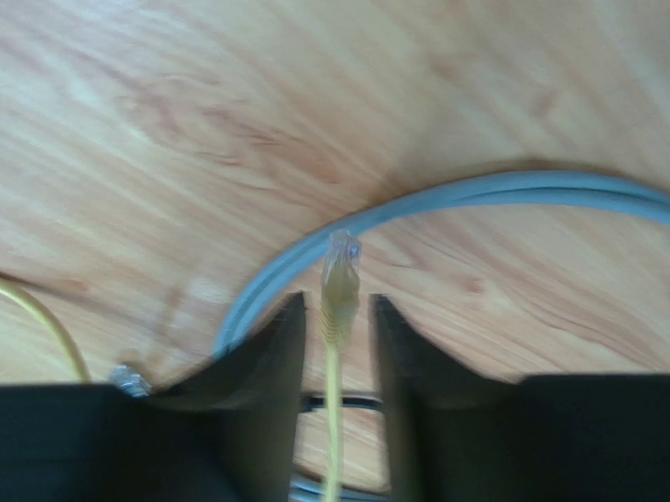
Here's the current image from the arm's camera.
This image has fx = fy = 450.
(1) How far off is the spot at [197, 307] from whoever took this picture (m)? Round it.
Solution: 0.22 m
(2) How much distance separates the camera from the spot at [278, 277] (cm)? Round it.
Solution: 20 cm
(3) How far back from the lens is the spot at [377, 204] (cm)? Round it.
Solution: 18 cm
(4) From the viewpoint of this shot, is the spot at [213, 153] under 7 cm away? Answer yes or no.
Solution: no
